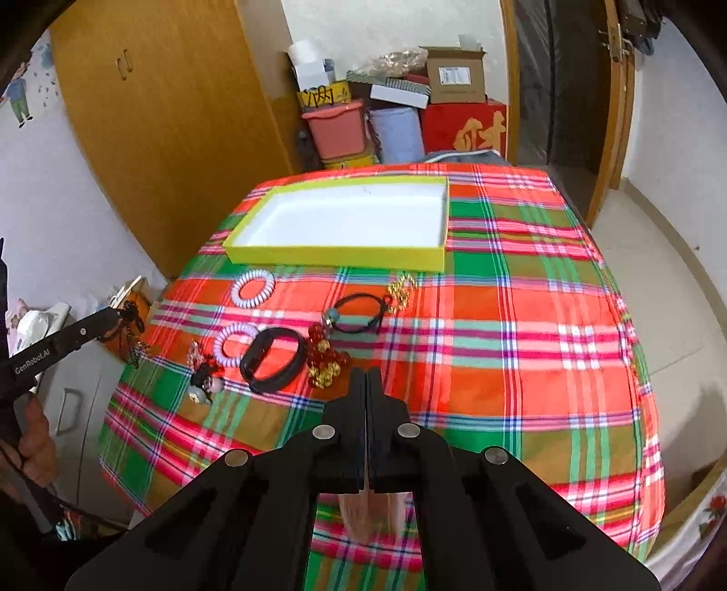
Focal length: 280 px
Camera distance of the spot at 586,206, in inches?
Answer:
43.0 inches.
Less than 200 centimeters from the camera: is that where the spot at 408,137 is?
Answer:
Yes.
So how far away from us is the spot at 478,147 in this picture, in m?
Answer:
1.023 meters.
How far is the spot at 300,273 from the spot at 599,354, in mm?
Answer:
322 millimeters.
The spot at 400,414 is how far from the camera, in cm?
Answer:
8.9 centimeters.
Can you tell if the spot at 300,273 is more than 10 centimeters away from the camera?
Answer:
Yes.
